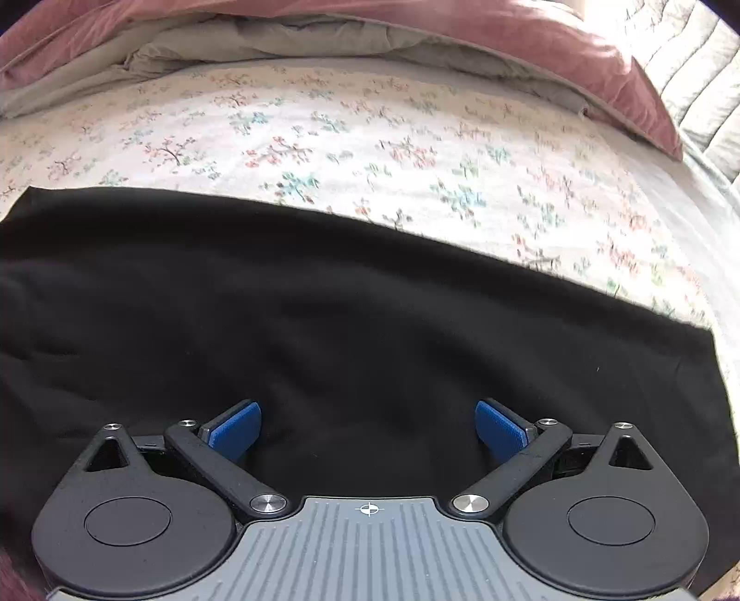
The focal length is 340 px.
Pixel (x=638, y=185) is at a depth of 11.9 in.
The distance from the camera to pixel (x=243, y=107) comes out to 11.5 in.
Of pixel (x=88, y=395) and pixel (x=432, y=222), nearest the camera position is pixel (x=88, y=395).
Of pixel (x=111, y=388) and pixel (x=553, y=227), the shallower in depth is pixel (x=111, y=388).
Relative to the camera, pixel (x=593, y=394) sits at a depth of 5.9 in.
